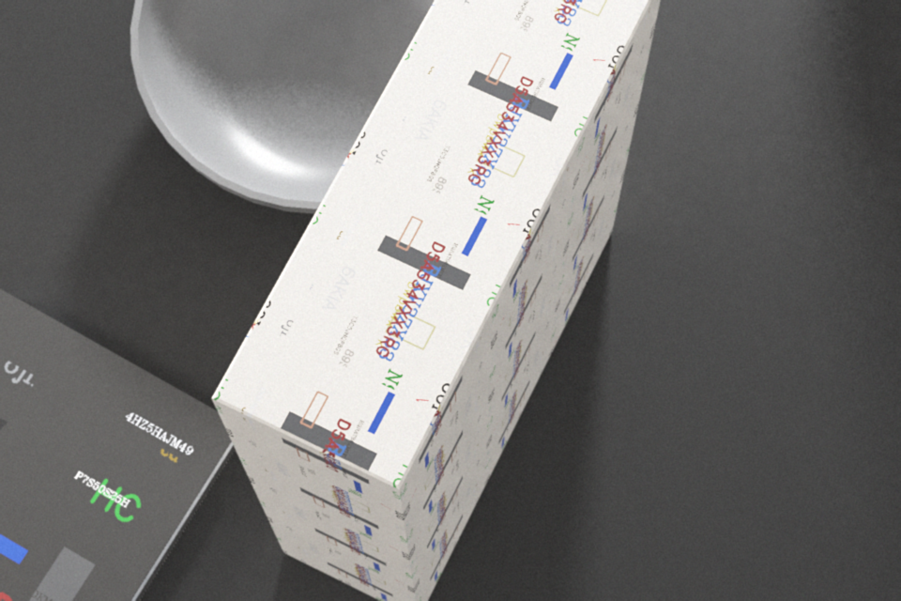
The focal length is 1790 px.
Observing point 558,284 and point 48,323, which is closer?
point 558,284

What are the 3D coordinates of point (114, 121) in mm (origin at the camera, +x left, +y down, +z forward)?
(139, -74, 744)

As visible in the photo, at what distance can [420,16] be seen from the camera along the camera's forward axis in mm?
753

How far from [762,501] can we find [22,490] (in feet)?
0.926

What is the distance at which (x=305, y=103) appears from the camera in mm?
742

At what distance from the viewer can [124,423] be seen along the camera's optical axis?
68.7 cm

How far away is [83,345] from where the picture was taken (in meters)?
0.698

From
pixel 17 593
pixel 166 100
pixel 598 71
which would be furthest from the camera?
pixel 166 100

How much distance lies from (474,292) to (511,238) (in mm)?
19

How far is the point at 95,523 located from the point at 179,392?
0.059 metres

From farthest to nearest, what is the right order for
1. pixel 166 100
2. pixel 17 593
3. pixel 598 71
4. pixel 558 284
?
pixel 166 100, pixel 17 593, pixel 558 284, pixel 598 71

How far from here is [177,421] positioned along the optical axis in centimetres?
68.8

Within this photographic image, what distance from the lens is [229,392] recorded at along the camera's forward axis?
0.487 meters

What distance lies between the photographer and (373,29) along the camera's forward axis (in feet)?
2.471

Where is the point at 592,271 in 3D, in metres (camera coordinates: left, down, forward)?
(-0.057, -0.012, 0.720)

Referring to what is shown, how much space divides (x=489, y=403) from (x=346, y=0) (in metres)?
0.242

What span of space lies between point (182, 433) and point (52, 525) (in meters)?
0.059

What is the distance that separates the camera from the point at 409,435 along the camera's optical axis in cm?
48.3

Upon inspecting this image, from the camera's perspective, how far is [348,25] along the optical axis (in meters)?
0.754

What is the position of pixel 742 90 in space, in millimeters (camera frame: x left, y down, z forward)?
(-122, -87, 747)

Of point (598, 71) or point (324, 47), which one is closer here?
point (598, 71)

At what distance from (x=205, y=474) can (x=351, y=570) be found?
0.246ft

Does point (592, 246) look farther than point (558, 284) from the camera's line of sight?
Yes
